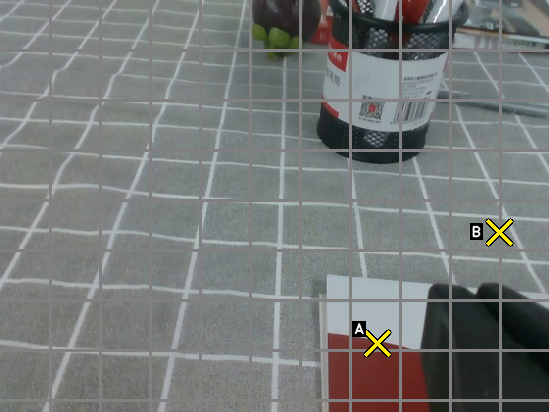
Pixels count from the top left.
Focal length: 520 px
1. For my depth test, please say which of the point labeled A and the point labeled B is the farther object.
point labeled B
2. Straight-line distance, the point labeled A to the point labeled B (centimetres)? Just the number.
12.8
